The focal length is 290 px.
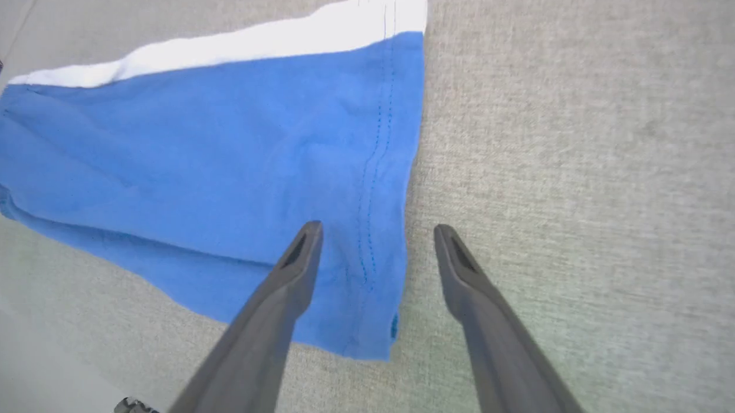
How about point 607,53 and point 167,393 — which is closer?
point 607,53

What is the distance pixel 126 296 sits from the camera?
0.591 feet

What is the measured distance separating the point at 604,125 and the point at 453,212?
0.063m

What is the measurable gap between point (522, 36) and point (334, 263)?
125 mm

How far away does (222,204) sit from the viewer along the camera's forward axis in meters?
0.153

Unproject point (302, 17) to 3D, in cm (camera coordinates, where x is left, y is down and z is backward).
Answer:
(3.7, -10.8, -16.4)

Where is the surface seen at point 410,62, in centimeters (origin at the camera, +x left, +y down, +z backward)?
(-1.9, -6.4, -12.8)

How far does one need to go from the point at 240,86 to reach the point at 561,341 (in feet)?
0.620

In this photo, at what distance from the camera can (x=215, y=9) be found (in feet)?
0.631

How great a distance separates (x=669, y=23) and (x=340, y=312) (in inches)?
6.80

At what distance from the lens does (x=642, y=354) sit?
92mm

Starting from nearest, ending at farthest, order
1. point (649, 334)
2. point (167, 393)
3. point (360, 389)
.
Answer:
point (649, 334), point (360, 389), point (167, 393)

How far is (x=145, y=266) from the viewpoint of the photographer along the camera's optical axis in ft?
0.554

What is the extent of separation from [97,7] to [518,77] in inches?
14.87

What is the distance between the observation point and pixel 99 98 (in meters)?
0.203

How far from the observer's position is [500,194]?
11.3 centimetres

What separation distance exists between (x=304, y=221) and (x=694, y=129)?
15.1cm

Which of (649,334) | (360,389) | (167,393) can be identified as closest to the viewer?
(649,334)

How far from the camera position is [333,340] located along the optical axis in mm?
126

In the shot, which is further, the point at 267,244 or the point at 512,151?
the point at 267,244

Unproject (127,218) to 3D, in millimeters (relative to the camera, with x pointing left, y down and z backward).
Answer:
(139, 7, -165)

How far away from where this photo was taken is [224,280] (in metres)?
0.152

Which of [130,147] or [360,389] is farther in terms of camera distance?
[130,147]
